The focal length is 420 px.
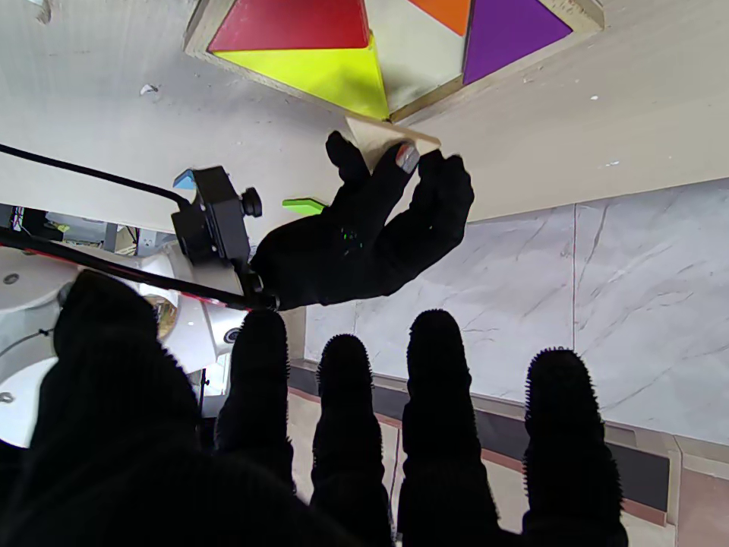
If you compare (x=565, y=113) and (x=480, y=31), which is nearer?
(x=480, y=31)

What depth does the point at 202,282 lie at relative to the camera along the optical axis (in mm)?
227

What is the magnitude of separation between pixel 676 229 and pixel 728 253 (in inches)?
2.16

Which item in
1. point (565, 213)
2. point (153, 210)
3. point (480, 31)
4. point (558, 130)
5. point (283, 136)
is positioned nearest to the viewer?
point (480, 31)

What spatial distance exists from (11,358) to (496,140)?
1.172 feet

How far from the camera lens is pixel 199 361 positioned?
239mm

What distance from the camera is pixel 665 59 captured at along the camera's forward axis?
0.242 meters

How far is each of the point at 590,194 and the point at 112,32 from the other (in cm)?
46.7

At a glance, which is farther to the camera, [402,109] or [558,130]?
[558,130]

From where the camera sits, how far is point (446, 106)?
297 mm

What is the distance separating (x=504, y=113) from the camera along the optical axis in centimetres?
31.5

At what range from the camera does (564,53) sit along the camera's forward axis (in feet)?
0.797

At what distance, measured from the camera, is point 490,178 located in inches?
17.74

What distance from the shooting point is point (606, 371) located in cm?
52.5

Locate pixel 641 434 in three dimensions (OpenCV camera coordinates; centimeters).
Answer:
(32.1, 18.7, 48.4)

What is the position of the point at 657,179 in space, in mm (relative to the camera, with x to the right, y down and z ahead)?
(287, -92, 415)

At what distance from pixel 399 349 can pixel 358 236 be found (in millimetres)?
584

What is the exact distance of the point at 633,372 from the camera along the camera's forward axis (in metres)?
0.501

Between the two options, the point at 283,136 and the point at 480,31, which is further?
the point at 283,136

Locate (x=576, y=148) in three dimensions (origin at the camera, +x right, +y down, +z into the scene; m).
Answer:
(0.183, -0.107, 0.366)

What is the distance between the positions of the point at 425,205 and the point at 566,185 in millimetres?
248

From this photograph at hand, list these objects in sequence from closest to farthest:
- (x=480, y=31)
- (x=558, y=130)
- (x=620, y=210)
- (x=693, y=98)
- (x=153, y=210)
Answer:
1. (x=480, y=31)
2. (x=693, y=98)
3. (x=558, y=130)
4. (x=620, y=210)
5. (x=153, y=210)

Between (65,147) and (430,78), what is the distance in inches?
15.91
